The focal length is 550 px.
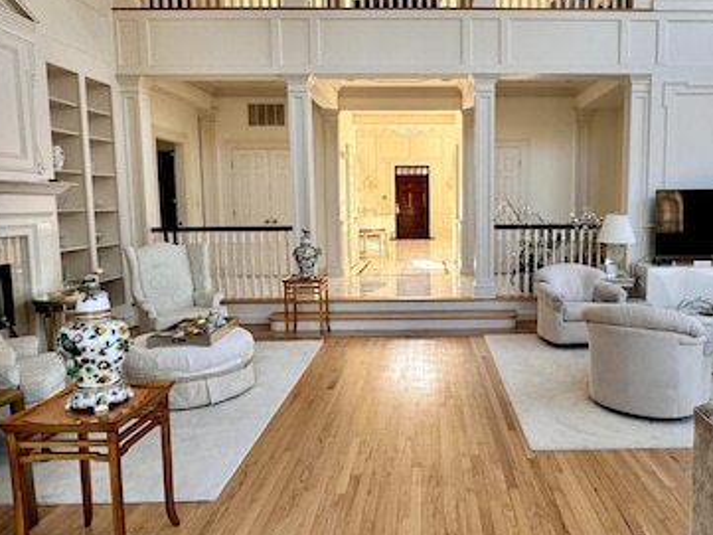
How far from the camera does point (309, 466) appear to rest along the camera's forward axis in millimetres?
3143

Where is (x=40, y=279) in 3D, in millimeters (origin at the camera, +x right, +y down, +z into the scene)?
(-2598, 90, 5161)

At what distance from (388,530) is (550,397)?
6.14ft

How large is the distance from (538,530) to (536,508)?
0.17m

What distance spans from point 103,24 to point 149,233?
229 centimetres

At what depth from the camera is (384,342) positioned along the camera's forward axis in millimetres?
5668

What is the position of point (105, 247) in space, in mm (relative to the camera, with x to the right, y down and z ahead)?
(-2696, -231, 6647)

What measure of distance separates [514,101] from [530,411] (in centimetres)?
614

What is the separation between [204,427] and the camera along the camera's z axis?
12.4ft

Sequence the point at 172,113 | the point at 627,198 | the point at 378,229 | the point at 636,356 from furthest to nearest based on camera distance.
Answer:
1. the point at 378,229
2. the point at 172,113
3. the point at 627,198
4. the point at 636,356

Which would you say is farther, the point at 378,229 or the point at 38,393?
the point at 378,229

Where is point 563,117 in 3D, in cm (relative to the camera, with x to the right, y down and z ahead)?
(336, -241, 837)

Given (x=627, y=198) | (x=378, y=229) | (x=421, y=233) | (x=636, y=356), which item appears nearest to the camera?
(x=636, y=356)

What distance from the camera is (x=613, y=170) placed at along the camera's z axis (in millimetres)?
8267

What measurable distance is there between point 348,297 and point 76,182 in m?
3.00

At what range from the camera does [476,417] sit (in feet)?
11.9

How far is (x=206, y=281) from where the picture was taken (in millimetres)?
5970

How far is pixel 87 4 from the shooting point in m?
6.10

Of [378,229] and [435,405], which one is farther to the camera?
[378,229]

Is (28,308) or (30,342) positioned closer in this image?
(30,342)

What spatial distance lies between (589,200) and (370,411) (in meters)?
6.22

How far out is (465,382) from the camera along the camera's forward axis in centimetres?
434

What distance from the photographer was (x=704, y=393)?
3309 millimetres
